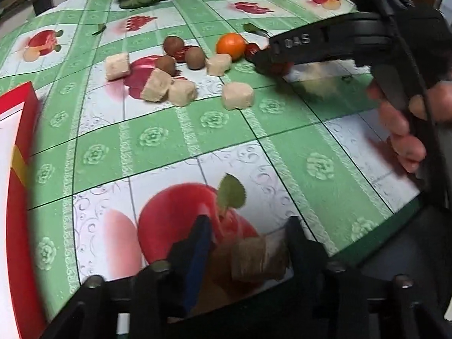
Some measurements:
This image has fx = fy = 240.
1. Not the length, the width: how wide is the pale beige chunk at pixel <237, 95>?
Options: 0.7 centimeters | 1.3 centimeters | 2.5 centimeters | 0.4 centimeters
2.5 centimeters
2. What is the true 3D distance from the orange at pixel <231, 43> to the tan cube at pixel <116, 64>?
Options: 3.8 centimeters | 21.0 centimeters | 6.7 centimeters | 11.8 centimeters
11.8 centimeters
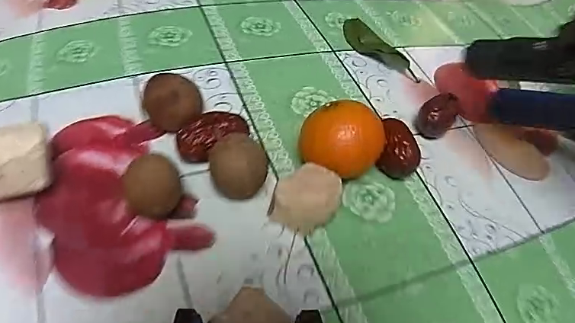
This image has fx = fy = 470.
3. Not the length, the width: how wide is the orange?
Options: 5.5 centimeters | 3.1 centimeters | 1.7 centimeters | 9.8 centimeters
3.1 centimeters
4. What is the true 3D distance from the beige chunk at pixel <14, 156> to the orange at pixel <344, 132>?
Options: 11.8 centimeters | 20.7 centimeters
11.8 centimeters
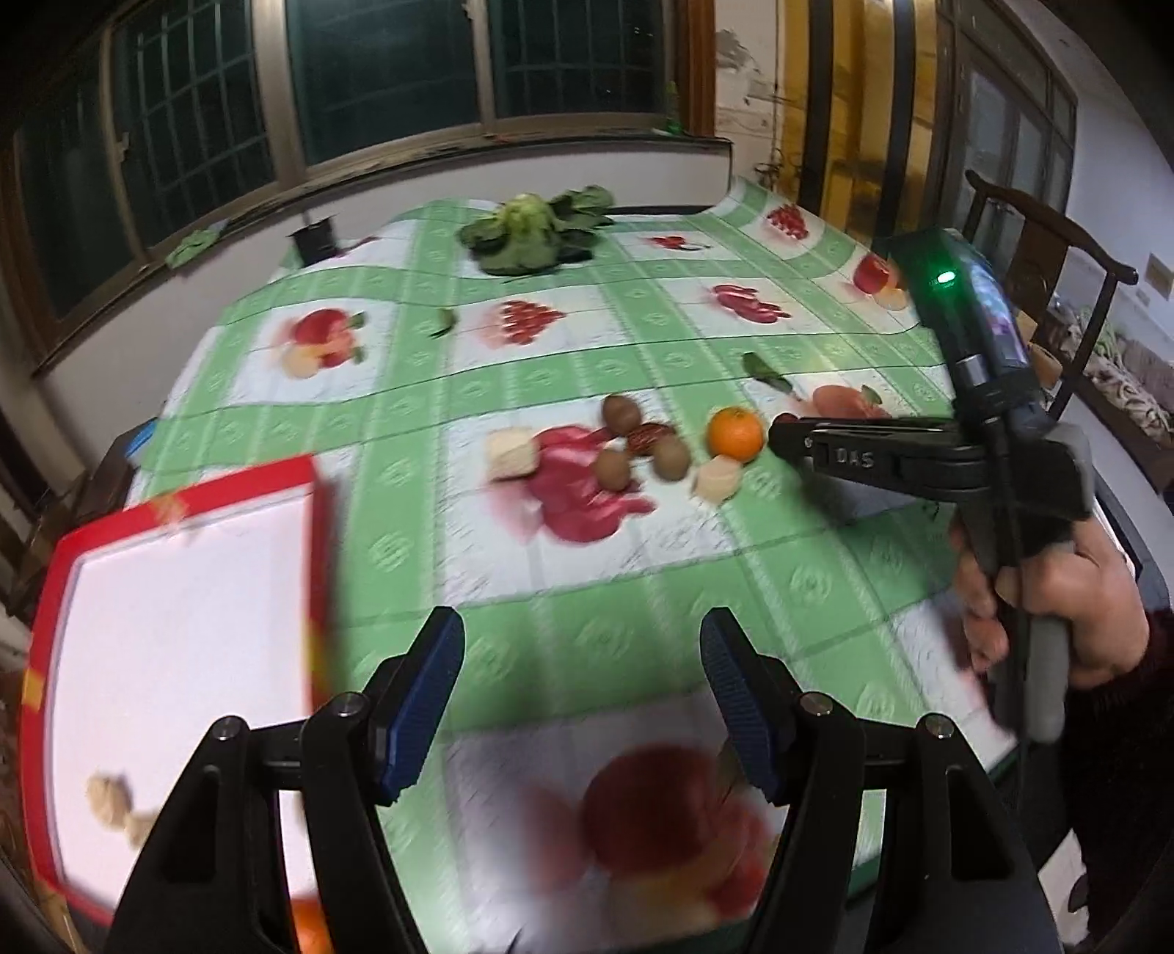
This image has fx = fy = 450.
5. Not the length, the width: how wide is the beige chunk at pixel <511, 448>?
2.6 centimeters
6. What is the true 3D distance from the beige chunk at pixel <511, 448> to the red-rimmed white tray at pixel <218, 641>?
Options: 18.8 centimeters | 11.3 centimeters | 31.6 centimeters | 6.7 centimeters
18.8 centimeters
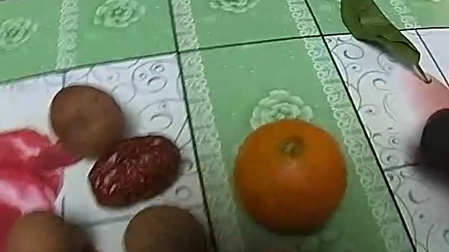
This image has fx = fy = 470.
7. What is the true 3D distance from the orange at pixel <290, 170> to the dark red date at pixel <139, 167>?
Options: 3.1 centimeters | 4.5 centimeters
4.5 centimeters
